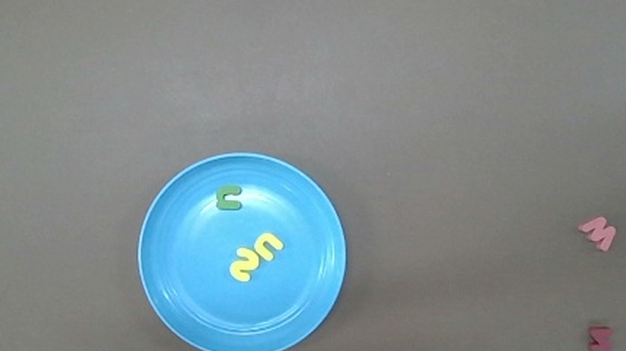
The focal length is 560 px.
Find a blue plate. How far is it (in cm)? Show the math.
Location: (256, 312)
Endpoints: (138, 255), (344, 255)
Size in pixels = 344 − 138 = 206 px
Real size ≈ 19.7 cm
Distance from the camera = focal length × real size / size in pixels = 560 × 19.7 / 206 = 53.6 cm
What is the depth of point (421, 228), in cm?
56.1
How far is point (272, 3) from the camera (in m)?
0.539
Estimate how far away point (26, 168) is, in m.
0.551
